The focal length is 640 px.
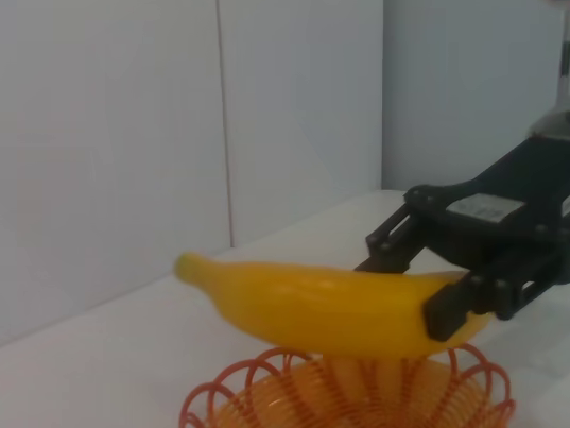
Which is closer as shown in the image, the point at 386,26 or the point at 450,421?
the point at 450,421

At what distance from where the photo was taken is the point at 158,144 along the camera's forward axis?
0.572 m

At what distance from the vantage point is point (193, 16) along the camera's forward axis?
587 mm

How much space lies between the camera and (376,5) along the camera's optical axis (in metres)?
0.873

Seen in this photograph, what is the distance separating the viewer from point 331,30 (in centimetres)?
78.6

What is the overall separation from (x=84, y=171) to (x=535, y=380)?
0.359 metres

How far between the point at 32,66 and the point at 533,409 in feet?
1.304

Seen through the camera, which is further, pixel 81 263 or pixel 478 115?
pixel 478 115

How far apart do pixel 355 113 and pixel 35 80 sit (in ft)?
1.588

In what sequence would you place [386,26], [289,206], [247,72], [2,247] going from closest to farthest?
[2,247], [247,72], [289,206], [386,26]

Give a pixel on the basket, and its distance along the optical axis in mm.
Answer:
(347, 423), 341 mm

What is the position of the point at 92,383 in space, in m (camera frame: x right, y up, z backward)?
(-0.125, -0.110, -0.418)

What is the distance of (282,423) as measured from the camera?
32.7 cm

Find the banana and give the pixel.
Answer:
(321, 310)

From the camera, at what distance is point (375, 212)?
0.827 metres

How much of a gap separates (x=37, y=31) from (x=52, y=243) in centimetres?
15.5

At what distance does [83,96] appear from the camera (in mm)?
499

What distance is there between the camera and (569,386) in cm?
40.2

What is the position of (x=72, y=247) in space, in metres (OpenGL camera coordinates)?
(-0.168, -0.027, -0.514)
